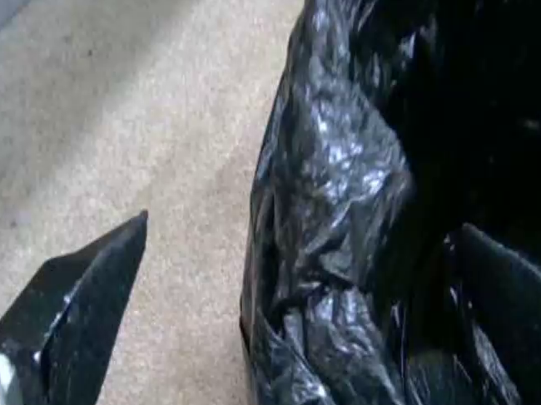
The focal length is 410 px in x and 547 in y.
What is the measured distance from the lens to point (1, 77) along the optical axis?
0.421 meters

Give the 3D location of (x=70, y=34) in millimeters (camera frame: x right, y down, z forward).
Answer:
(-218, -137, 450)

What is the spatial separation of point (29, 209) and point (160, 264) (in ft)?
0.422

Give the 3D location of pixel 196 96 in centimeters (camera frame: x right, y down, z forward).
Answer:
(-7.7, -8.3, 43.3)

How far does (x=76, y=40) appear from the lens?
1.468ft

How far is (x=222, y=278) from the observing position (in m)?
0.360

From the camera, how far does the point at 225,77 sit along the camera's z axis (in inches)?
17.52

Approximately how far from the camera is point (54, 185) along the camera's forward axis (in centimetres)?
38.2

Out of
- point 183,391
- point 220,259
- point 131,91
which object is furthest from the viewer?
point 131,91

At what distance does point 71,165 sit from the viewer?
0.391 metres

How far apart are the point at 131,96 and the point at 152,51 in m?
0.049

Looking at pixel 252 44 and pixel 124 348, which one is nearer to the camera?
pixel 124 348

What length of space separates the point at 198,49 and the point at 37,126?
17.5 cm

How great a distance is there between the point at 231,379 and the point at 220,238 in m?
0.097

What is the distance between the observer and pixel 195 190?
392 mm

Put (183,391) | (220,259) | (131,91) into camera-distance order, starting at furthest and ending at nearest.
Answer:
(131,91), (220,259), (183,391)

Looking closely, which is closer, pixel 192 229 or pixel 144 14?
pixel 192 229

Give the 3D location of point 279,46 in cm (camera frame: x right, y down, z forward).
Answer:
(1.0, -13.1, 46.8)

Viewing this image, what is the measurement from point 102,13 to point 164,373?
315 mm

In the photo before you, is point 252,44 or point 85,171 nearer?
point 85,171

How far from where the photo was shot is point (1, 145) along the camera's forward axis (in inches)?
15.47

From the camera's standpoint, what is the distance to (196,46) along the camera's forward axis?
45.7 cm

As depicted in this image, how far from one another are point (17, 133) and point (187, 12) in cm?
20.4
